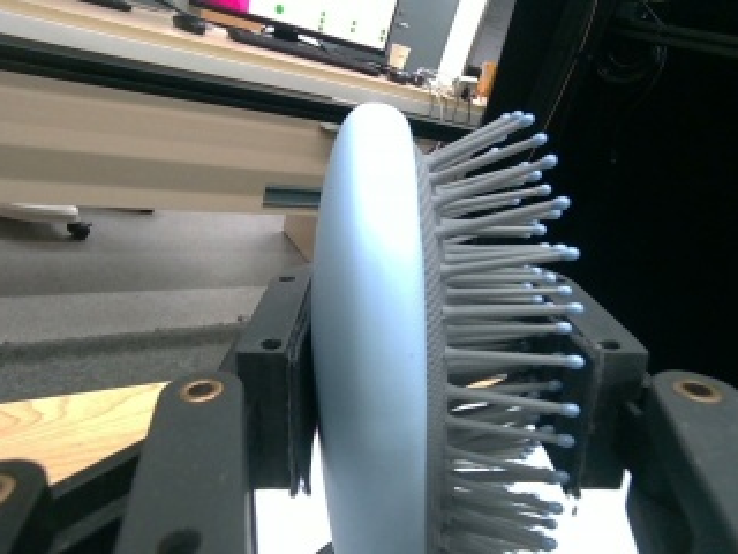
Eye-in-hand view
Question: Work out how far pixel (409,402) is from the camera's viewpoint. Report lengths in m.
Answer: I'd say 0.071 metres.

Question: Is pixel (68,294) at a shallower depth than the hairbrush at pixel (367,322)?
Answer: nope

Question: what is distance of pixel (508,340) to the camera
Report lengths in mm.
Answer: Pixel (508,340) sits about 89 millimetres away.

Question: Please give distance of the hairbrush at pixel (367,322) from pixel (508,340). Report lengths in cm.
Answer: Somewhere around 3.0 centimetres.

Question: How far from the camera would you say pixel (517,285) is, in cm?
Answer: It's roughly 9.1 centimetres from the lens.

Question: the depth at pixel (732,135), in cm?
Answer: Somewhere near 106.7 centimetres.

